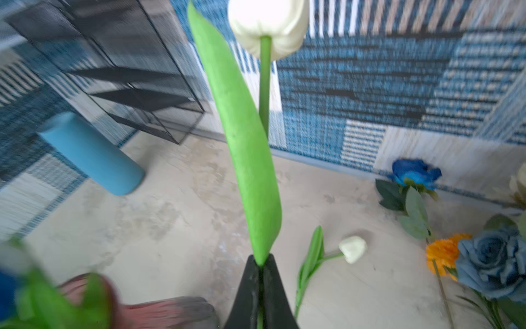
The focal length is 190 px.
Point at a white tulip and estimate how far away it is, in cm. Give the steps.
Position in the image: (353, 246)
Opposite edges: (343, 254), (365, 242)
Span in the image = sqrt((365 - 343)**2 + (254 - 242)**2) = 25 px
Actual span ~ 4.0 cm
Depth = focal length * actual span / span in the image = 190 * 4.0 / 25 = 30.4 cm
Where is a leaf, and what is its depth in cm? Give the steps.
Position in the image: (245, 136)
Opposite edges: (224, 134), (261, 124)
Span in the image = sqrt((261 - 224)**2 + (134 - 124)**2) = 38 px
Actual span ~ 1.5 cm
Depth = focal length * actual span / span in the image = 190 * 1.5 / 38 = 7.5 cm
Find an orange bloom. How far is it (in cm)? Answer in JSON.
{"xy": [442, 250], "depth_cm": 26.2}
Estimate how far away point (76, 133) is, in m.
0.408
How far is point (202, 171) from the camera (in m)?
0.518
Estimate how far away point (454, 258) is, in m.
0.247
